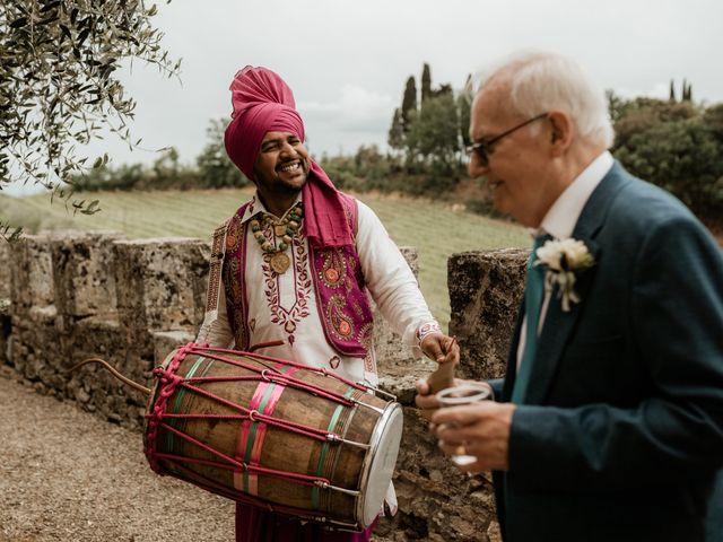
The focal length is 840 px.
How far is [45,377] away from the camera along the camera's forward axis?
28.7 ft

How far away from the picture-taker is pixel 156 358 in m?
6.74

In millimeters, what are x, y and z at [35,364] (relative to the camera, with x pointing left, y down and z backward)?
(3475, 994, -8945)

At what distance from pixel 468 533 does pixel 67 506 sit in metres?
2.90

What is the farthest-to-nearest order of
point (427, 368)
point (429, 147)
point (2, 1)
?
point (429, 147) > point (427, 368) > point (2, 1)

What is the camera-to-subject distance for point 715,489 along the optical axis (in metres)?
1.65

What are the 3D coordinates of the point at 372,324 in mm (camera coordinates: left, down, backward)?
(-41, 205, -3203)

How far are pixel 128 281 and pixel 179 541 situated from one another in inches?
104

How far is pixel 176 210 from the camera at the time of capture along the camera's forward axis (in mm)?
25234

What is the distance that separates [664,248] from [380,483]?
1.47 meters

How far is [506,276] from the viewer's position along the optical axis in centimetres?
375

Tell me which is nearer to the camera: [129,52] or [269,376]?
[269,376]

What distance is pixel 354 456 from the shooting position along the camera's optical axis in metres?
2.59

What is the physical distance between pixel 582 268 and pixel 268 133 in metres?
1.74

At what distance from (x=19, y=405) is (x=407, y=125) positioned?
3458 centimetres

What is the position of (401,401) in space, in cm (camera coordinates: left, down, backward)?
(-22, 70, -450)

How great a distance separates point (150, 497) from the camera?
5.84m

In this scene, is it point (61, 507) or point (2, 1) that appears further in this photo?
point (61, 507)

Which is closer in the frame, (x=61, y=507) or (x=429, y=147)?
(x=61, y=507)

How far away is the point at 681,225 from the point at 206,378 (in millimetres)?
1751

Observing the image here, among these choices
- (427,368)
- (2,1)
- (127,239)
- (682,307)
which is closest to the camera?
(682,307)

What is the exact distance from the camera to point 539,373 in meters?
1.65

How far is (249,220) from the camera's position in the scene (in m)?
3.22
